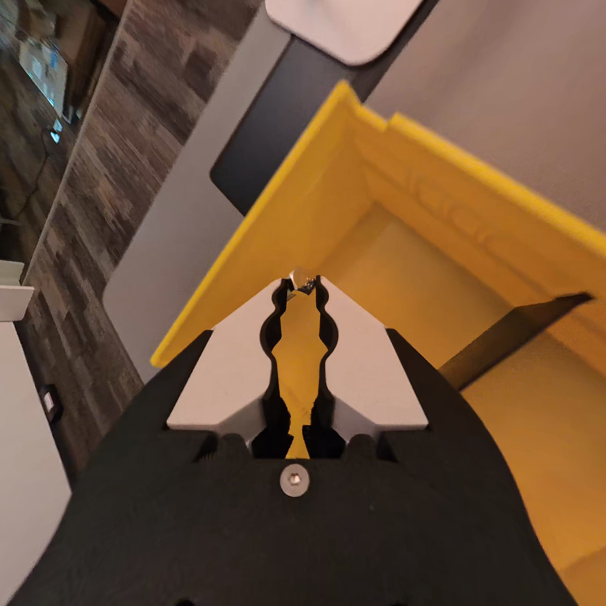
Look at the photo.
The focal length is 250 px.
depth at the small silver bolt at (301, 284)	13.8 cm.
distance camera to the dark panel at (258, 164)	27.4 cm.
the dark panel at (258, 164) → pixel (149, 98) length	188.4 cm.
the black divider at (514, 337) range from camera	12.8 cm.
depth of pixel (149, 98)	153.6 cm.
the yellow bin at (295, 210) z distance from camera	16.2 cm.
distance camera to pixel (349, 424)	6.8 cm.
